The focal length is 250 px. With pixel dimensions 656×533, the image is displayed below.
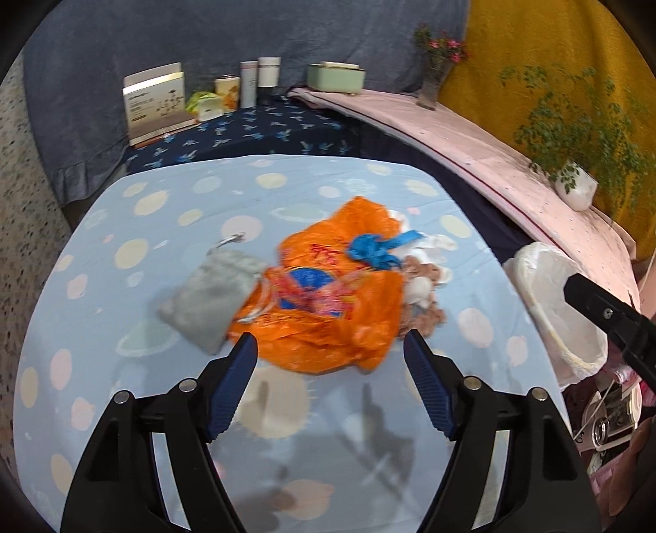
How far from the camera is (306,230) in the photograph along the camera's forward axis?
0.265m

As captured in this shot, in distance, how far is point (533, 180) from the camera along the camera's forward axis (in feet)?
1.787

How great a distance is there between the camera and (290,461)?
0.452 feet

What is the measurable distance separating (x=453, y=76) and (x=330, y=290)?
4.178 ft

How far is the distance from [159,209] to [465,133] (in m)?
0.926

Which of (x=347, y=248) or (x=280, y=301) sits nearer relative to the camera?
(x=280, y=301)

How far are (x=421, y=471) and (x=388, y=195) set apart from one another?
356 mm

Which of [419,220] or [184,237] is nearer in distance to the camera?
[184,237]

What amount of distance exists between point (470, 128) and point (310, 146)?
691 mm

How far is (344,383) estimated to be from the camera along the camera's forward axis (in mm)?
184

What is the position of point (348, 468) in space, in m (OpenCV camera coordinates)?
(0.014, 0.145, 0.137)

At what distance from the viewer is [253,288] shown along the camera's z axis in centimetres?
20.5

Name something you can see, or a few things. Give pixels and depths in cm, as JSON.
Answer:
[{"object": "blue dotted table", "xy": [172, 230], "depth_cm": 27.1}, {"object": "orange bag", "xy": [328, 304], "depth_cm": 20.7}]

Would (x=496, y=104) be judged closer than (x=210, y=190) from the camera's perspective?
No

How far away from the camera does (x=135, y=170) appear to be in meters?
0.417

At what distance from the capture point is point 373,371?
19.3 centimetres

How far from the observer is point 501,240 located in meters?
0.545

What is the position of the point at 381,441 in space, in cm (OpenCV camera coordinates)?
(3.9, 13.2, 15.3)
